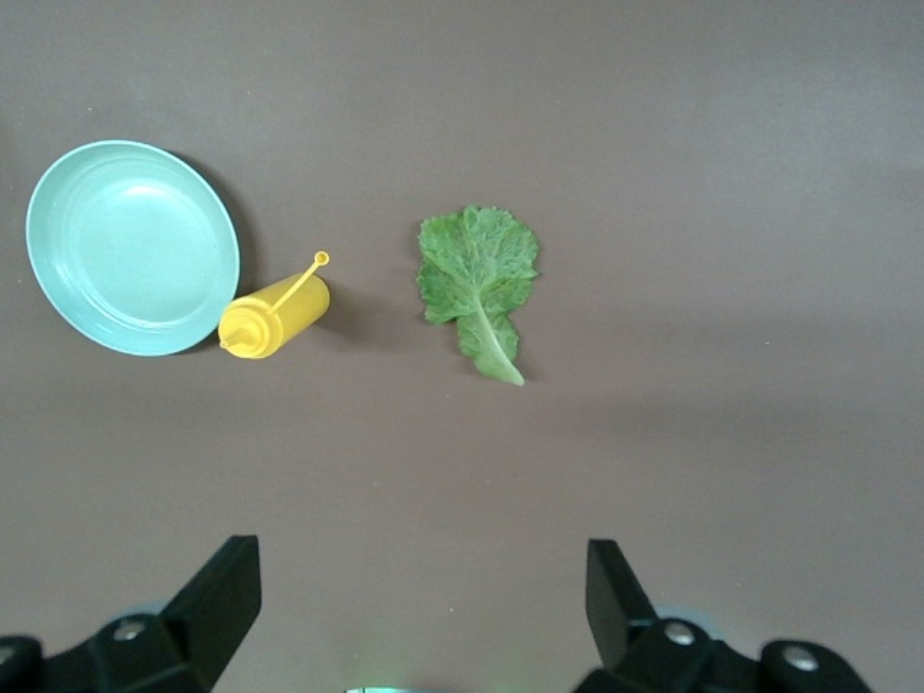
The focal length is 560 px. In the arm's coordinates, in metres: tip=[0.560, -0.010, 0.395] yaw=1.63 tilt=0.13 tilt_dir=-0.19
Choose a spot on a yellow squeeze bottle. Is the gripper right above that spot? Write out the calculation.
Yellow squeeze bottle: at (262, 321)
Where the gripper would land: (462, 317)
Gap right in the picture ≈ -0.140 m
Gap up in the picture ≈ 0.022 m
Picture right, in the arm's axes = (cos(yaw), sin(yaw)) = (cos(1.63), sin(1.63)) = (-0.059, 0.998)
Picture up, in the arm's axes = (-sin(yaw), cos(yaw)) = (-0.998, -0.059)
Move = gap right × picture right + gap up × picture up = -0.140 × (-0.059, 0.998) + 0.022 × (-0.998, -0.059) = (-0.014, -0.141) m
Target = tip + move = (0.560, -0.010) + (-0.014, -0.141) = (0.546, -0.151) m
Distance to move = √((-0.014)² + (-0.141)²) = 0.142 m
Lined up (within 0.02 m)? 0.142 ≥ 0.02, so no
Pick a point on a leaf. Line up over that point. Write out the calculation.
Leaf: at (477, 275)
Where the gripper would land: (462, 317)
Gap right in the picture ≈ 0.014 m
Gap up in the picture ≈ 0.040 m
Picture right, in the arm's axes = (cos(yaw), sin(yaw)) = (cos(1.63), sin(1.63)) = (-0.059, 0.998)
Picture up, in the arm's axes = (-sin(yaw), cos(yaw)) = (-0.998, -0.059)
Move = gap right × picture right + gap up × picture up = 0.014 × (-0.059, 0.998) + 0.040 × (-0.998, -0.059) = (-0.041, 0.012) m
Target = tip + move = (0.560, -0.010) + (-0.041, 0.012) = (0.519, 0.002) m
Distance to move = √((-0.041)² + 0.012²) = 0.043 m
Already lined up (within 0.02 m)? 0.043 ≥ 0.02, so no
